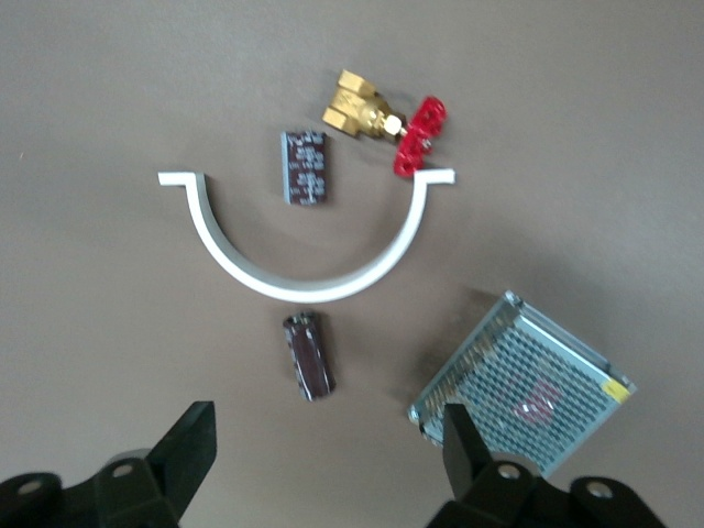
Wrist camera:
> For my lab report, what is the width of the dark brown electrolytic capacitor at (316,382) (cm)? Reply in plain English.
From the image, the width of the dark brown electrolytic capacitor at (316,382) is estimated at 2.4 cm.
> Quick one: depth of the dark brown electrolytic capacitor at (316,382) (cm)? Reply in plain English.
The distance between the lens and the dark brown electrolytic capacitor at (316,382) is 32.0 cm.
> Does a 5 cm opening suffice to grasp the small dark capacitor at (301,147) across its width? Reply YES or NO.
YES
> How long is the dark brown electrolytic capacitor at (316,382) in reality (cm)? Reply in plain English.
The longest visible dimension of the dark brown electrolytic capacitor at (316,382) is 6.6 cm.
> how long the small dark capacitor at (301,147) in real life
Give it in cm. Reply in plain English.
Judging from the image, the small dark capacitor at (301,147) is about 4.6 cm long.
